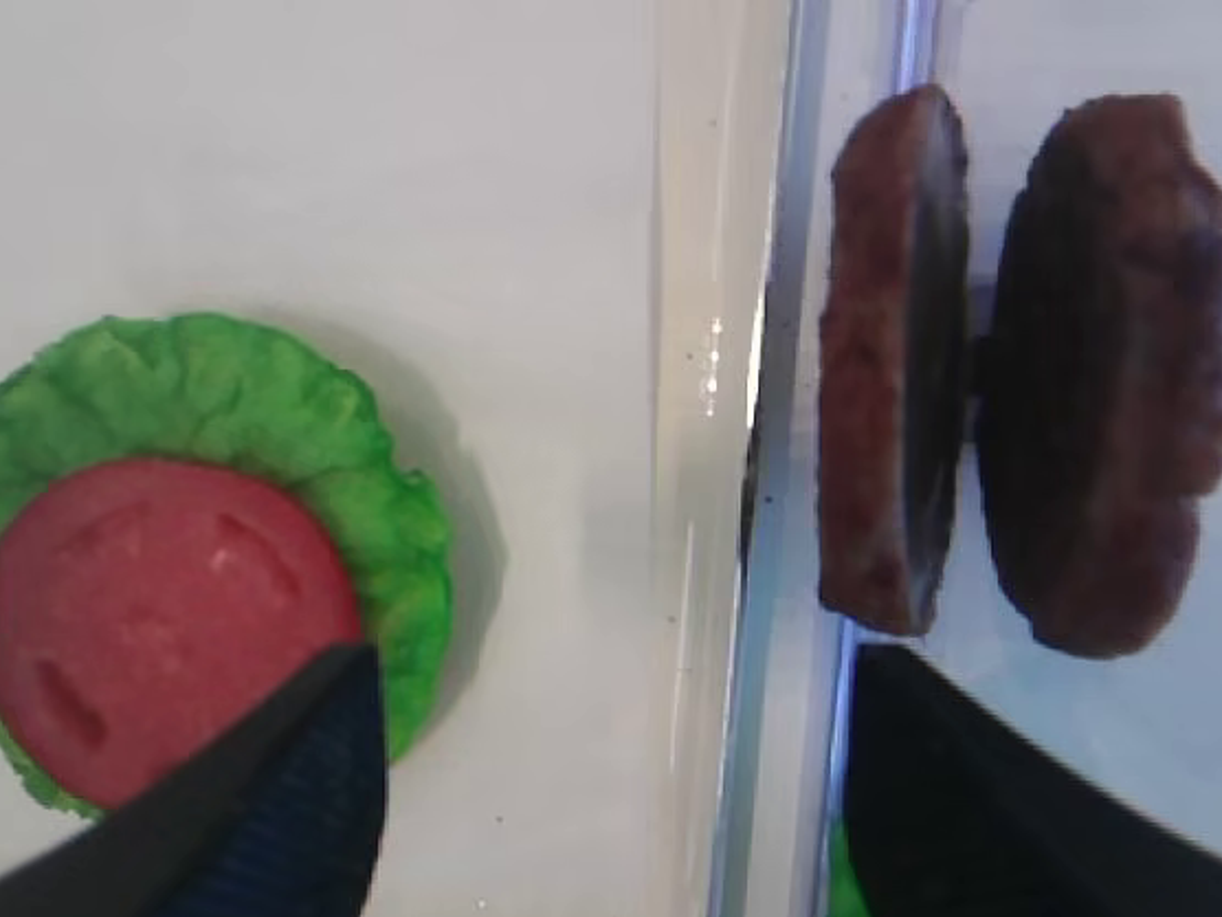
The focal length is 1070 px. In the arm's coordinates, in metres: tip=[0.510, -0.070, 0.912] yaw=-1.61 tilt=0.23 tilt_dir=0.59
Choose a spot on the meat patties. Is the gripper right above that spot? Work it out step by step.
Meat patties: at (1018, 374)
Going straight down, the gripper lands at: (685, 499)
Offset right in the picture ≈ 0.062 m
Offset up in the picture ≈ 0.032 m
Picture right, in the arm's axes = (cos(yaw), sin(yaw)) = (cos(-1.61), sin(-1.61)) = (-0.039, -0.999)
Picture up, in the arm's axes = (-sin(yaw), cos(yaw)) = (0.999, -0.039)
Move = offset right · picture right + offset up · picture up = 0.062 · (-0.039, -0.999) + 0.032 · (0.999, -0.039) = (0.030, -0.063) m
New position = tip + move = (0.510, -0.070) + (0.030, -0.063) = (0.540, -0.133) m
Distance to move = √(0.030² + (-0.063)²) = 0.070 m
Lined up (within 0.02 m)? 0.070 ≥ 0.02, so no
